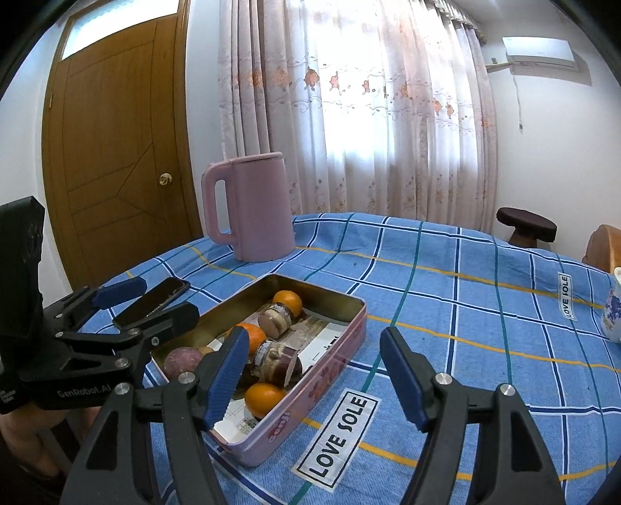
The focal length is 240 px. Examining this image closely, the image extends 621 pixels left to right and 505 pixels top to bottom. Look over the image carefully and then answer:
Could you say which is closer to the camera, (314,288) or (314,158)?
(314,288)

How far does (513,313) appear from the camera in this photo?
0.25 metres

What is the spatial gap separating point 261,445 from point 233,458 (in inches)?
1.51

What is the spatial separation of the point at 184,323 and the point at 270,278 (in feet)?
0.65

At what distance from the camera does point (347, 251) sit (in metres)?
0.46

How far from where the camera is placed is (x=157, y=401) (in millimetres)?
61

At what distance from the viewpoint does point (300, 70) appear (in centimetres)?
86.6

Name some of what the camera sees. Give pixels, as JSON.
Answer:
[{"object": "dark stool", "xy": [526, 225]}]

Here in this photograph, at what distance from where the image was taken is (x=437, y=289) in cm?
33.2

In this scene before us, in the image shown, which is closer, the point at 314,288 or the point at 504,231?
the point at 314,288

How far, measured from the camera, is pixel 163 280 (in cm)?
40.8

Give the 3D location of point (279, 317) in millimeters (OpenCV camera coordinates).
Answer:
(-38, 56, 263)

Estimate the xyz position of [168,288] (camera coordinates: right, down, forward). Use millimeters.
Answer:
(-267, 38, 380)

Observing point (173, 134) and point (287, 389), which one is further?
point (173, 134)

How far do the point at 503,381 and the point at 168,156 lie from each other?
1261 mm

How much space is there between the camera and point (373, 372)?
0.704 feet

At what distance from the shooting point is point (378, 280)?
376mm

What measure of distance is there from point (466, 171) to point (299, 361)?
2.10m
